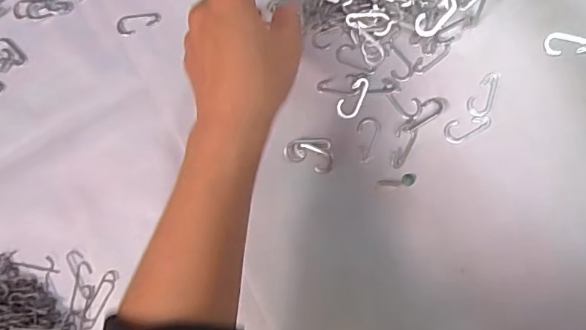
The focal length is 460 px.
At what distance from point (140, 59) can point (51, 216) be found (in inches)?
5.86

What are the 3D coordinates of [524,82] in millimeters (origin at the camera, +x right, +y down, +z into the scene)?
(187, -66, 345)

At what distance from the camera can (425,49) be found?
1.192 feet

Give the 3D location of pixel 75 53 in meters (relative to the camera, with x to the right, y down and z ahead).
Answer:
(-0.185, -0.097, 0.417)

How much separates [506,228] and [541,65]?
0.134 metres

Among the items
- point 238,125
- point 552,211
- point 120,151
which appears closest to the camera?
point 238,125

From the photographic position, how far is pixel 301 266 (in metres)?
0.364

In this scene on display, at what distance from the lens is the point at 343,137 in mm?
370

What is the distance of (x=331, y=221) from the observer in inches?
14.30

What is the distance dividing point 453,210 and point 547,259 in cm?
7.7

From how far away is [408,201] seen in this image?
13.88 inches

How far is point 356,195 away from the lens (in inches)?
14.24

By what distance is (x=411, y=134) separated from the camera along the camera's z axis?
35.7 cm

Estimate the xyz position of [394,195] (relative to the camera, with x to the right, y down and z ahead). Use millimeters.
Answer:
(81, 24, 354)

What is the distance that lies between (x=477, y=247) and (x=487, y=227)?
17 millimetres

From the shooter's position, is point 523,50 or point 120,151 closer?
point 523,50

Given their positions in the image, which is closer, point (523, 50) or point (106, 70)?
point (523, 50)

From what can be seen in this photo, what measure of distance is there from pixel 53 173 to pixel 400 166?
28.4 cm

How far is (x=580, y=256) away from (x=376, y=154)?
16.8 centimetres

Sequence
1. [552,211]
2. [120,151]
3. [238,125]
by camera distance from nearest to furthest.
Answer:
[238,125] < [552,211] < [120,151]

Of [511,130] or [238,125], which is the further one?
[511,130]

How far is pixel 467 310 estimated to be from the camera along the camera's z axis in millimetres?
336

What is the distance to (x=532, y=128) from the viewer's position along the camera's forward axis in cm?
34.0
